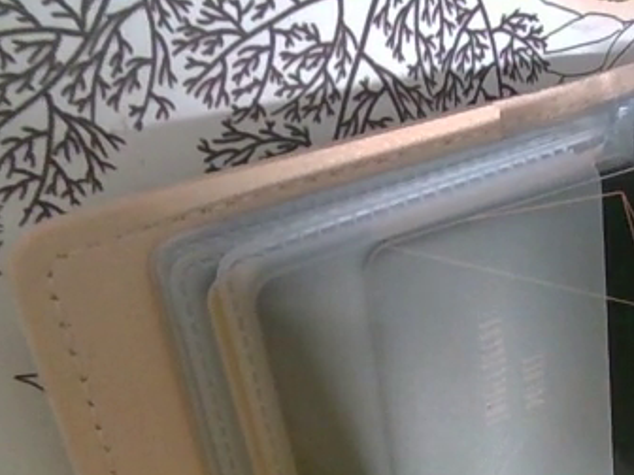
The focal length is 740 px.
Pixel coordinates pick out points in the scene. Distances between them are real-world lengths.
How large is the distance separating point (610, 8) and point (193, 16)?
58 mm

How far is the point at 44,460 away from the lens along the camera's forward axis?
8.1 centimetres

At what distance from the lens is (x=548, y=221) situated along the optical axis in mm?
92

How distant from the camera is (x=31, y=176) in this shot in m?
0.076

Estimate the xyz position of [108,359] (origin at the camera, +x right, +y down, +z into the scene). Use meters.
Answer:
(-0.022, 0.013, 0.080)

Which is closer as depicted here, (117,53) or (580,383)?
(117,53)

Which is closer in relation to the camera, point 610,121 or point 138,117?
point 138,117

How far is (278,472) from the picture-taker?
84mm

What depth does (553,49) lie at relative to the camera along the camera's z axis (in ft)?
0.326

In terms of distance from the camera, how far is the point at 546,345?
9.5cm

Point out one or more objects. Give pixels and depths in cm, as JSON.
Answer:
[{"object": "card holder", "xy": [116, 364], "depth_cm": 8.0}]

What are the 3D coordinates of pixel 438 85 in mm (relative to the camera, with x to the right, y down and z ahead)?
(15, -19, 93)

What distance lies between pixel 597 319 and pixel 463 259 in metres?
0.024

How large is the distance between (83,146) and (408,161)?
3.7 cm

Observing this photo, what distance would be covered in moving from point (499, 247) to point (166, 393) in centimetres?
4.3

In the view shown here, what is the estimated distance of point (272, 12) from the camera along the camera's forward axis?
8.3 centimetres

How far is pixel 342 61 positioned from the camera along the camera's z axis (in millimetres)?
88
